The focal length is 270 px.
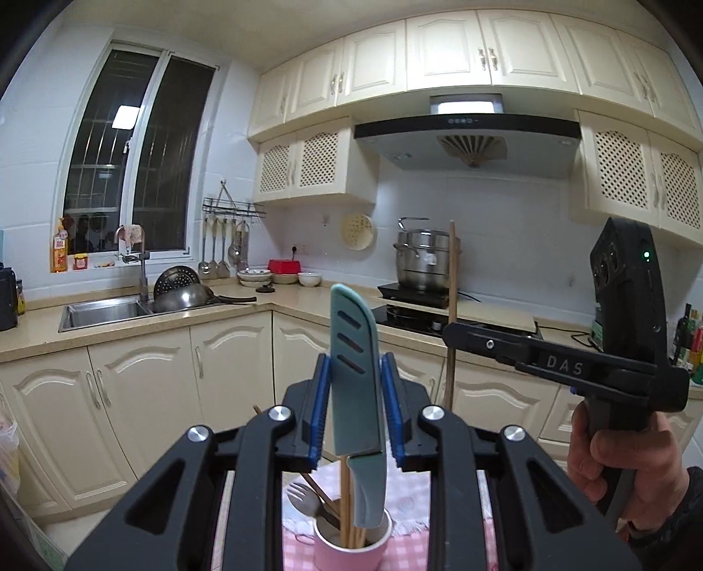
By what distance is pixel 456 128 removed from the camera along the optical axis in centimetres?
77.4

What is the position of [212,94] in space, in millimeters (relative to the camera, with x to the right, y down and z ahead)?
(-917, -1289, 1210)

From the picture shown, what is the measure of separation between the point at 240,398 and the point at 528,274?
1.519 meters

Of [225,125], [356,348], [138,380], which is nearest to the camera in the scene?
[356,348]

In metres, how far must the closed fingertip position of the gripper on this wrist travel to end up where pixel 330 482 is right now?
0.360

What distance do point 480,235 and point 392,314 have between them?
0.620 meters

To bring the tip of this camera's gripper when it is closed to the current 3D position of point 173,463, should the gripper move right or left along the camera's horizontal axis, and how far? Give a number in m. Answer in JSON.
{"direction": "left", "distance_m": 0.051}

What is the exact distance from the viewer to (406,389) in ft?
0.313

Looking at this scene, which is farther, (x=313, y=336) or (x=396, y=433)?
(x=313, y=336)

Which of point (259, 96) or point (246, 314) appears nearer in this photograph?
point (246, 314)

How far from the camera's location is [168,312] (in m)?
0.879

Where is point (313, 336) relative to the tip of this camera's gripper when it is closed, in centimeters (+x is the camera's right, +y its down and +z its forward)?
(-16.9, 14.3, 99.1)

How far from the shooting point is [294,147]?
4.643 ft

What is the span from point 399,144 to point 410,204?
424 mm

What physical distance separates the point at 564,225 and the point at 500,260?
15.65 inches

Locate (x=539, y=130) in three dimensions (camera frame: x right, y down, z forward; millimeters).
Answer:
(609, -536, 608)

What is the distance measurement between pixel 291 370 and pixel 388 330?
1.834 feet

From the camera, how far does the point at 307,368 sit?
1.168 m

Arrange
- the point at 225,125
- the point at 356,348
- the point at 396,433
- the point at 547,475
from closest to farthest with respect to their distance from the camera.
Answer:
the point at 547,475, the point at 396,433, the point at 356,348, the point at 225,125

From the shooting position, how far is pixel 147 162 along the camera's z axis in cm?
105.9

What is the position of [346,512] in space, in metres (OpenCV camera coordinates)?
(-0.008, 0.236, 0.222)

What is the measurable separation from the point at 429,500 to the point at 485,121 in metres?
1.049

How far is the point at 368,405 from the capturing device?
112 mm

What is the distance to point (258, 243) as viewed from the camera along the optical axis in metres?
1.769

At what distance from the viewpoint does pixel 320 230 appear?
1760mm

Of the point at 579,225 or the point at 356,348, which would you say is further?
the point at 579,225

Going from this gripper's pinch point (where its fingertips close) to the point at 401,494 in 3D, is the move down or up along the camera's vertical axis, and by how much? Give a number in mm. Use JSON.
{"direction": "down", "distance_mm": 285}
